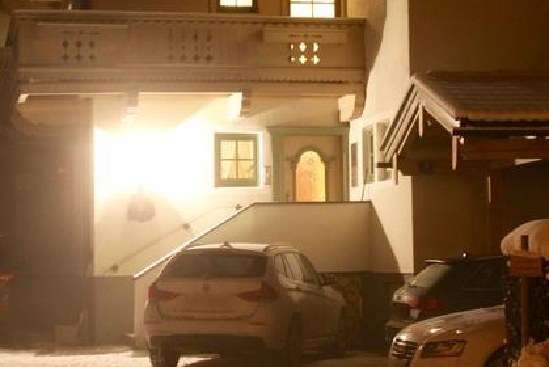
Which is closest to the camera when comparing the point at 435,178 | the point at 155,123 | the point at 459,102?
the point at 459,102

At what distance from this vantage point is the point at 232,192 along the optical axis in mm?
26433

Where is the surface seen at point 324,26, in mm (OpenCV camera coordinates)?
(893, -2816, 24322)

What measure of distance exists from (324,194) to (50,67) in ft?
21.3

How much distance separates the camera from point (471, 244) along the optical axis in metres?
21.6

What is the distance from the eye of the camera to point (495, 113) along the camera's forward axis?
54.5ft

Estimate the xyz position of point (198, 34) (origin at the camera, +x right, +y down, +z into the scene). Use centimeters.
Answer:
(-133, -261, 2388)

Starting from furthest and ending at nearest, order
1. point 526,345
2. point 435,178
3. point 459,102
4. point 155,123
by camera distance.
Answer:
1. point 155,123
2. point 435,178
3. point 459,102
4. point 526,345

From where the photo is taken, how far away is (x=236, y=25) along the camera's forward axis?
23988mm

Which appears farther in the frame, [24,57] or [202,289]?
[24,57]

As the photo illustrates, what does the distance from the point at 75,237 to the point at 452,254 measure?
1188cm

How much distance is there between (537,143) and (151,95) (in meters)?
8.93

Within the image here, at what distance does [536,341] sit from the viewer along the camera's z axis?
1150 centimetres

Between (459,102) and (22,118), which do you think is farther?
(22,118)

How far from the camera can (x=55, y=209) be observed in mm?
36857

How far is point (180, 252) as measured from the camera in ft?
63.1

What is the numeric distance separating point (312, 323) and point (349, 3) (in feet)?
26.5

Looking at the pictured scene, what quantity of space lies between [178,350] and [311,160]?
8812mm

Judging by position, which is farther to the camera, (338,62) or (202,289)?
(338,62)

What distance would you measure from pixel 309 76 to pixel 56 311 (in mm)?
9716

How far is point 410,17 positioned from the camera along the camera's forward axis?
21.8m

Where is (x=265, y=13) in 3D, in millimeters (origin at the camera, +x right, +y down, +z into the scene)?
(-175, -3221, 25721)

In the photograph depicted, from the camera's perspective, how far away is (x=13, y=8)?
3382 centimetres
